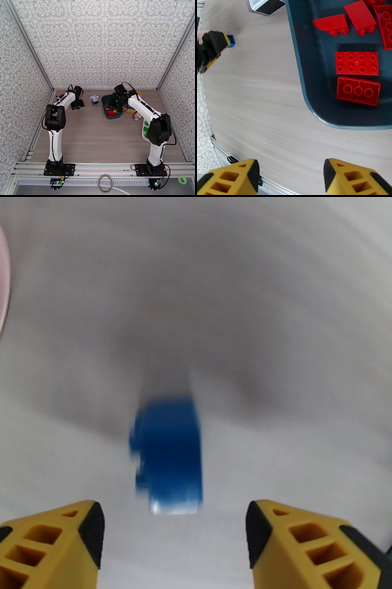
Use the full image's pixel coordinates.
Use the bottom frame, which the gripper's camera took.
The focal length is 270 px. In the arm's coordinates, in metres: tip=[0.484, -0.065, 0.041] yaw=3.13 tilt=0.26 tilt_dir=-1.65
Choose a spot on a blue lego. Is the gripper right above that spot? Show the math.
Blue lego: pixel (170, 458)
Going straight down, the gripper lands at: (169, 480)
Gap right in the picture: about -0.001 m
Gap up in the picture: about 0.027 m
Picture right, in the arm's axes = (cos(yaw), sin(yaw)) = (cos(3.13), sin(3.13)) = (-1.000, 0.012)
Picture up, in the arm's axes = (-sin(yaw), cos(yaw)) = (-0.012, -1.000)
Move = gap right * picture right + gap up * picture up = -0.001 * (-1.000, 0.012) + 0.027 * (-0.012, -1.000) = (0.001, -0.027) m
Target = tip + move = (0.484, -0.065) + (0.001, -0.027) = (0.485, -0.092) m
Distance to move = sqrt(0.001^2 + (-0.027)^2) = 0.027 m
Lined up (within 0.02 m)? 0.027 >= 0.02, so no
